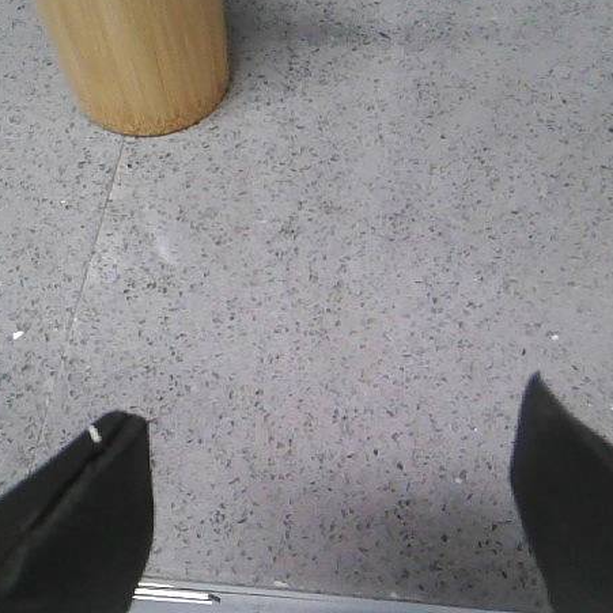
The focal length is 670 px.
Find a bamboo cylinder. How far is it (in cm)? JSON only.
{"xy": [129, 41], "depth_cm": 27.9}
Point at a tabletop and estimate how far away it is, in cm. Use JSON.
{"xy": [89, 273], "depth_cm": 29.2}
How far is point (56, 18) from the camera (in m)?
0.276
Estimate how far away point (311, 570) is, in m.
0.235
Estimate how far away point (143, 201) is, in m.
0.310
